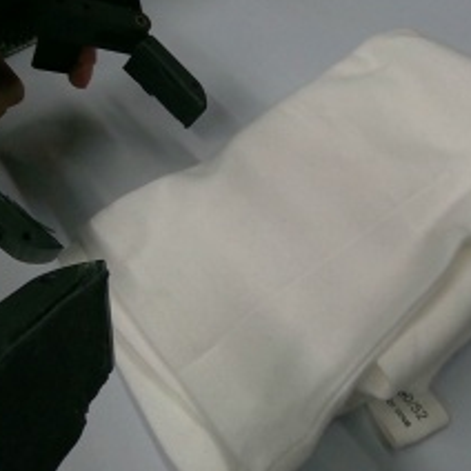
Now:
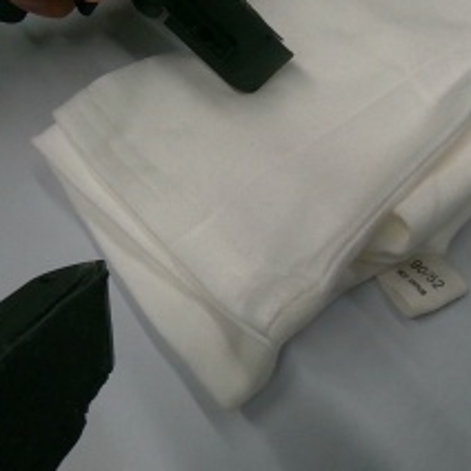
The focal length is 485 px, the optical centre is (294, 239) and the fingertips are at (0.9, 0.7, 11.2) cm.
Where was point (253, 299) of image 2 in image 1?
[250, 443]
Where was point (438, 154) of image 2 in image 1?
[423, 301]
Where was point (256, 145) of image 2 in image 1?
[258, 275]
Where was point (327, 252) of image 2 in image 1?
[318, 399]
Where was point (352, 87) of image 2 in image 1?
[347, 217]
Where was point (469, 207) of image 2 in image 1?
[449, 351]
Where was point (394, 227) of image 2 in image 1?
[377, 376]
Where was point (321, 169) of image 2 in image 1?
[316, 304]
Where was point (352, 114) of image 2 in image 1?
[346, 245]
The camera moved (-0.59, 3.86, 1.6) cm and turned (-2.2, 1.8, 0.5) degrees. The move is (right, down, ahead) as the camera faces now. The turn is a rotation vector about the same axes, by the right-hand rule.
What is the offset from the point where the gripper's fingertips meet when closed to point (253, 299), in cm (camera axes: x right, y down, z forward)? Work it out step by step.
In image 1: (250, 443)
Lens distortion: small
Corrected for the turn = (250, 443) rotated by (2.2, -1.8, -0.5) degrees = (237, 422)
Disparity in y = 422 - 299 = 123 px
Pixels from centre = 422 - 239 = 183 px
Depth = (focal length * move down - pixels from centre * move ahead) / disparity = (485 * 3.86 - 183 * 1.6) / 123 = (1872.1 - 292.8) / 123 = 1579.3 / 123 = 12.8 cm
Right of the camera = (x - centre x) * depth / focal length = (253 - 294) * 12.8 / 485 = -1.1 cm
Down from the camera = (y - centre y) * depth / focal length = (299 - 239) * 12.8 / 485 = 1.6 cm
From the fingertips = (right, down, depth) - fingertips = (-1.1, 1.6, 12.8) - (0.9, 0.7, 11.2) = (-2.0, 0.9, 1.6) cm
Between the fingers? maybe
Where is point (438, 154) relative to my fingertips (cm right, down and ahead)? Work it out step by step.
In image 1: (423, 301)
Lens distortion: small
Corrected for the turn = (423, 301) rotated by (2.2, -1.8, -0.5) degrees = (407, 281)
Disparity in y = 281 - 154 = 127 px
Pixels from centre = 281 - 239 = 42 px
Depth = (focal length * move down - pixels from centre * move ahead) / disparity = (485 * 3.86 - 42 * 1.6) / 127 = (1872.1 - 67.2) / 127 = 1804.9 / 127 = 14.2 cm
Right of the camera = (x - centre x) * depth / focal length = (438 - 294) * 14.2 / 485 = 4.2 cm
Down from the camera = (y - centre y) * depth / focal length = (154 - 239) * 14.2 / 485 = -2.5 cm
From the fingertips = (right, down, depth) - fingertips = (4.2, -2.5, 14.2) - (0.9, 0.7, 11.2) = (3.3, -3.2, 3.0) cm
Between the fingers? no
